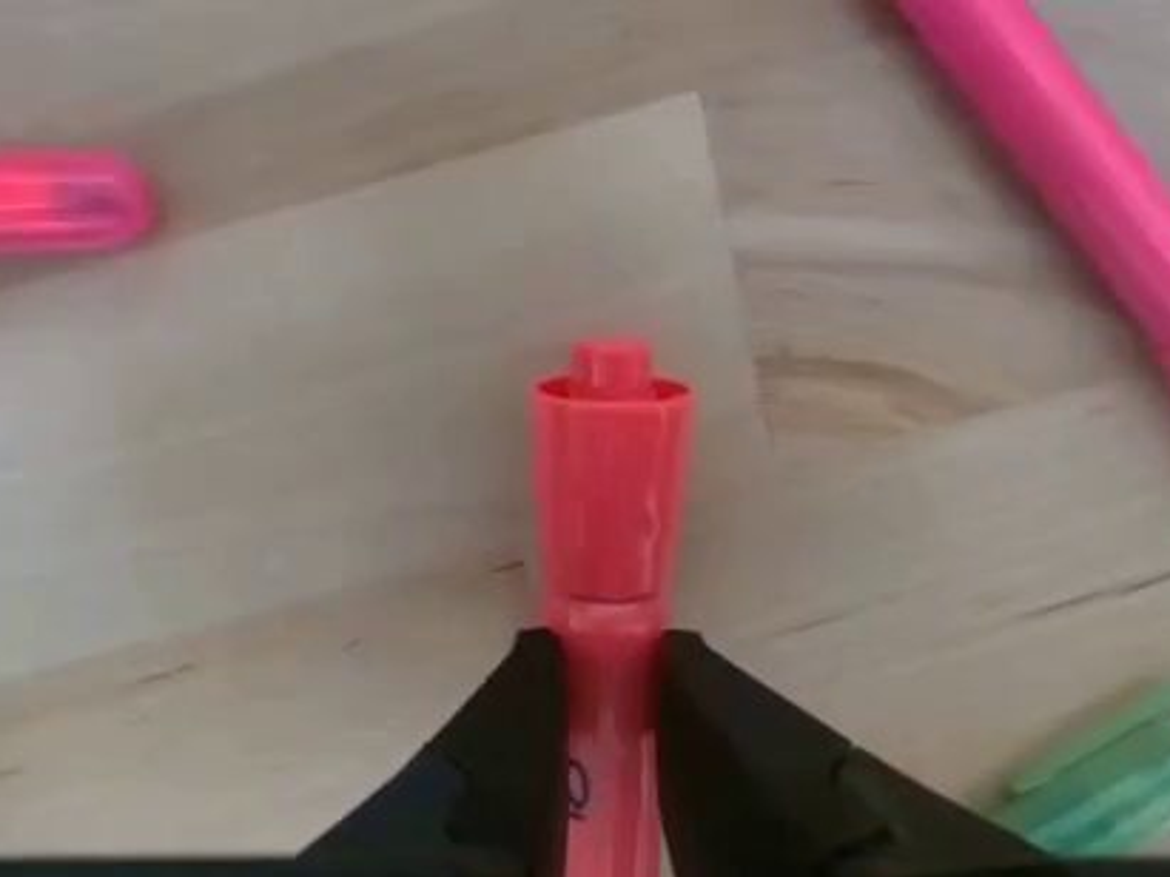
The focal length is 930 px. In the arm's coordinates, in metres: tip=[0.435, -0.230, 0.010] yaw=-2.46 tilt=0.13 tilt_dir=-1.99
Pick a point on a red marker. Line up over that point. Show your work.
Red marker: at (607, 513)
Where the gripper would land: (616, 681)
Offset right in the image ≈ -0.003 m
Offset up in the image ≈ 0.023 m
Image right, in the arm's axes = (cos(yaw), sin(yaw)) = (cos(-2.46), sin(-2.46)) = (-0.777, -0.630)
Image up, in the arm's axes = (-sin(yaw), cos(yaw)) = (0.630, -0.777)
Move = offset right · image right + offset up · image up = -0.003 · (-0.777, -0.630) + 0.023 · (0.630, -0.777) = (0.017, -0.016) m
Goal = tip + move = (0.435, -0.230) + (0.017, -0.016) = (0.452, -0.246) m
Length of the move = √(0.017² + (-0.016)²) = 0.023 m
Lined up already (within 0.02 m)? 0.023 ≥ 0.02, so no
